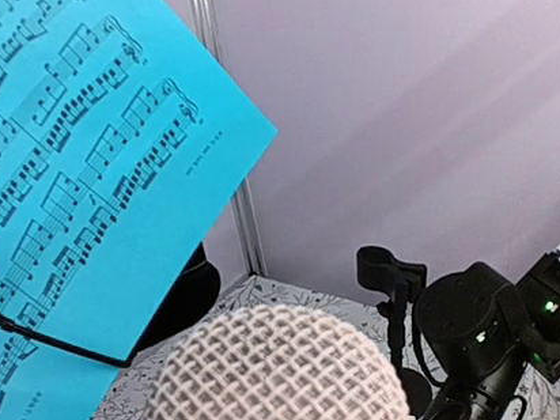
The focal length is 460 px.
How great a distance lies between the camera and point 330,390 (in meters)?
0.068

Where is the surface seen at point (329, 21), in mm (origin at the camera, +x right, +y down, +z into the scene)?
(83, -319, 736)

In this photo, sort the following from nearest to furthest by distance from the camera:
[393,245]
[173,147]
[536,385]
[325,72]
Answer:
[173,147] → [536,385] → [325,72] → [393,245]

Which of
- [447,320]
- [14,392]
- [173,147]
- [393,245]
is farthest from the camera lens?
[393,245]

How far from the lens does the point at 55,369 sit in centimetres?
16.6

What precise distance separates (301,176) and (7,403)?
0.793 meters

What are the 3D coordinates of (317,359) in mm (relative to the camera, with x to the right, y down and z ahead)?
(6, 24, 71)

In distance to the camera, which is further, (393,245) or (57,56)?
(393,245)

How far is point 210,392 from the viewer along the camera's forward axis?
68 mm

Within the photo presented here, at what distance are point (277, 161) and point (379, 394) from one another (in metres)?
0.876

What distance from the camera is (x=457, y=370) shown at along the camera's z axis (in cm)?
29.3

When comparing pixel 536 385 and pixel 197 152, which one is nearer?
pixel 197 152

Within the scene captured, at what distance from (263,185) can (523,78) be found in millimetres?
579

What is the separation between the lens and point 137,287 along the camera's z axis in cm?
19.1

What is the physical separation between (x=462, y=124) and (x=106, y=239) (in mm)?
620

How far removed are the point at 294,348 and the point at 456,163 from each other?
2.300 feet

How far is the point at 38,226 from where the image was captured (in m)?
0.172

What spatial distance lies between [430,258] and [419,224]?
0.068 metres

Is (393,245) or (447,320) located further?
(393,245)

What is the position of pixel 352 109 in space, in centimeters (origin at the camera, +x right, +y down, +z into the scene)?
(12.6, -17.4, 78.4)

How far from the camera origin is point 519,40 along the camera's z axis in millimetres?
567

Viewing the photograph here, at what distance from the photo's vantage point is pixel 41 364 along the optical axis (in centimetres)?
16.4

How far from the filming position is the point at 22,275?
0.167 meters
